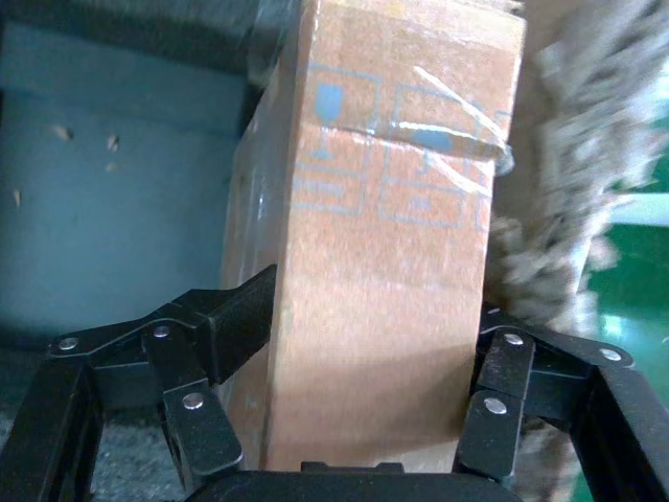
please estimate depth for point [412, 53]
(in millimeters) 111
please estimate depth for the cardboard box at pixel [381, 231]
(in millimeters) 111
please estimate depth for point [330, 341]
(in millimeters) 109
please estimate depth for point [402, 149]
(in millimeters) 111
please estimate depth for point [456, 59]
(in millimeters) 113
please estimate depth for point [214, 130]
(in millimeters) 323
